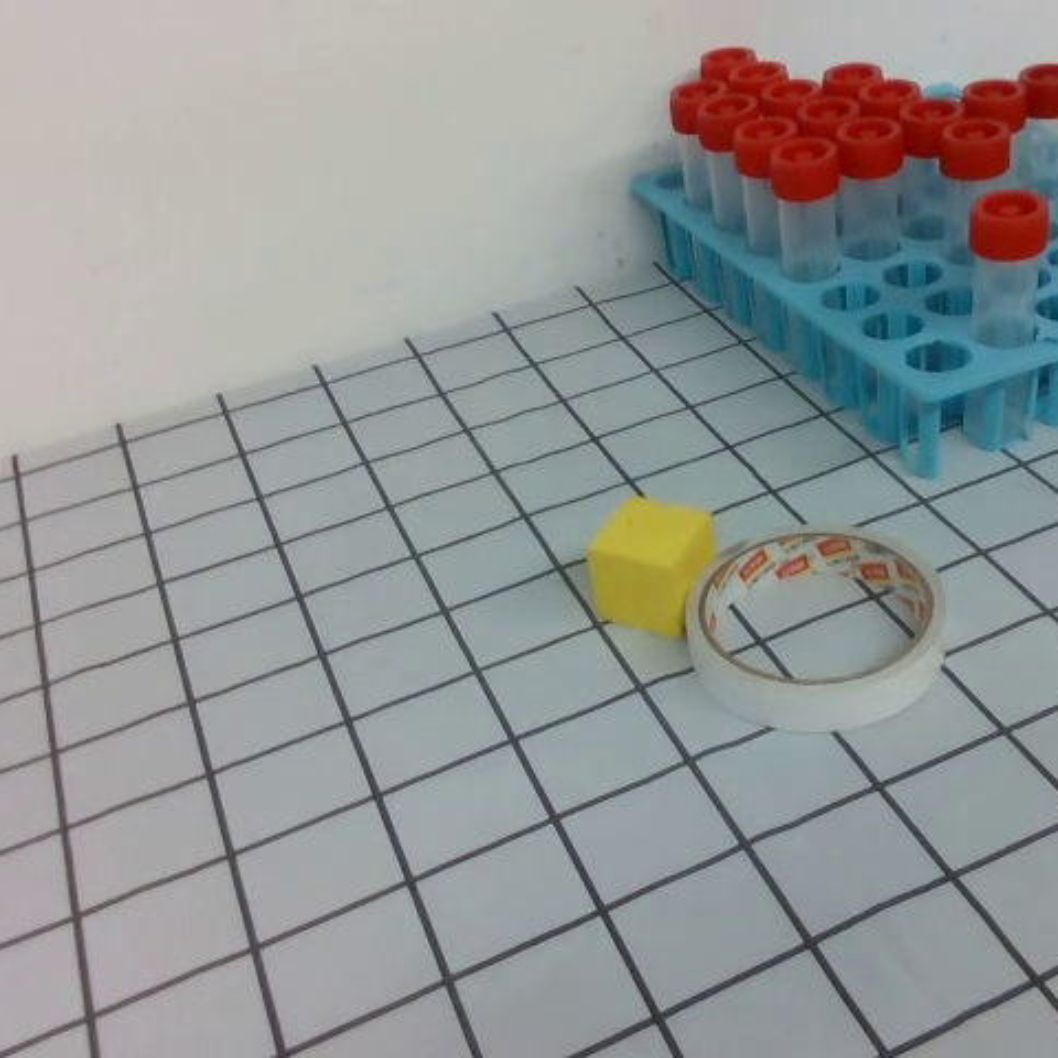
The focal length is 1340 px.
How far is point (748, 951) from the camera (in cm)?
38.2
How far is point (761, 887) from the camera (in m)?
0.40
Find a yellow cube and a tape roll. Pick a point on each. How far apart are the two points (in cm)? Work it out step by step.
Yellow cube: at (649, 556), depth ≈ 47.6 cm
Tape roll: at (858, 699), depth ≈ 44.4 cm
Offset across the image ≈ 8.5 cm
Depth offset = 47.6 − 44.4 = 3.2 cm
Total distance = √(offset across the image² + depth offset²) = √(8.5² + 3.2²) = 9.1 cm
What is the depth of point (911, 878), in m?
0.40
